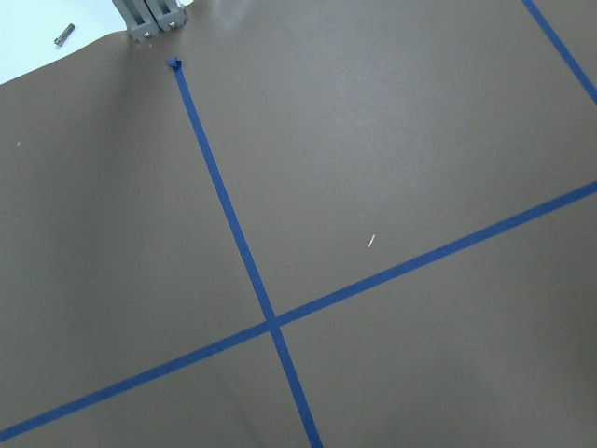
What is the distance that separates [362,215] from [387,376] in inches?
6.08

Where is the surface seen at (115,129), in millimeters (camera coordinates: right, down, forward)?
(-214, -108, 500)

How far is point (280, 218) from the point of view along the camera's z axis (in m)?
0.44

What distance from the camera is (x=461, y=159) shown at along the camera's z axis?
1.442 feet

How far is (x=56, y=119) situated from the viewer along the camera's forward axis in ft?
1.68

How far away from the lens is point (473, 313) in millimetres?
396

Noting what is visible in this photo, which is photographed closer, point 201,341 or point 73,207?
point 201,341

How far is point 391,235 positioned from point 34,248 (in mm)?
382

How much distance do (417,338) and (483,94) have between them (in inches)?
10.39

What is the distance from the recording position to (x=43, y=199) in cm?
48.4

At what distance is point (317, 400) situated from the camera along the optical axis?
39.1 cm

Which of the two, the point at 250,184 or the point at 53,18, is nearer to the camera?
the point at 250,184

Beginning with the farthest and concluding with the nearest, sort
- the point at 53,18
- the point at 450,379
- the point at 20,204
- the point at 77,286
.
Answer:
the point at 53,18
the point at 20,204
the point at 77,286
the point at 450,379

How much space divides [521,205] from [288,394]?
286 mm

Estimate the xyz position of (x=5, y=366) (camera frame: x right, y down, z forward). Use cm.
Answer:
(-29.9, 14.6, 43.5)

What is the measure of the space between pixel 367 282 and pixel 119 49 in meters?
0.41

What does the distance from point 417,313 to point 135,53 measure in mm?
443

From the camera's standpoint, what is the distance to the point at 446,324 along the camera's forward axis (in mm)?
396

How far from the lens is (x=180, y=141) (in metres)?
0.48

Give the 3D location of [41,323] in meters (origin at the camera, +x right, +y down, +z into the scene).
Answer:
(-0.266, 0.104, 0.443)

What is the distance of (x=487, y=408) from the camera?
1.223 ft

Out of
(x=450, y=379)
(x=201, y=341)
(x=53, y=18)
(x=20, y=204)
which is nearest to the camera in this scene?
(x=450, y=379)

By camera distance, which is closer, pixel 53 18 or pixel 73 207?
pixel 73 207
